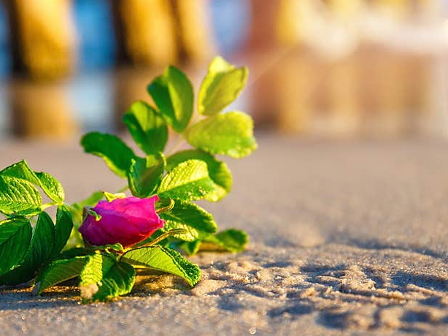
### distance camera the pink rose bud
Reply in plain English.
In camera coordinates, the pink rose bud has a depth of 51.1 centimeters.

### What is the Euclidean distance between the rose plant sprig at x=103, y=218 and the pink rose bud at x=122, y=221? Reply in plain English.
The real-world distance between the rose plant sprig at x=103, y=218 and the pink rose bud at x=122, y=221 is approximately 0.9 centimeters.

### How far is the rose plant sprig from where the picture was taken? Reply in plain English.
The distance from the camera to the rose plant sprig is 51.3 centimeters.

### camera to the serrated green leaf at x=1, y=195 distance pls
Reply in plain English.
The serrated green leaf at x=1, y=195 is at a depth of 51.8 centimeters.

### Report the depth value at point x=213, y=145. Reply in plain English.
In camera coordinates, point x=213, y=145 has a depth of 55.4 centimeters.

### Distance from point x=213, y=145 to the serrated green leaf at x=1, y=195? Reply in plain English.
The vector from the serrated green leaf at x=1, y=195 to point x=213, y=145 has a length of 10.8 centimeters.

### distance from camera to point x=128, y=335? Reply in plain English.
From where the picture was taken, point x=128, y=335 is about 49.0 centimeters away.

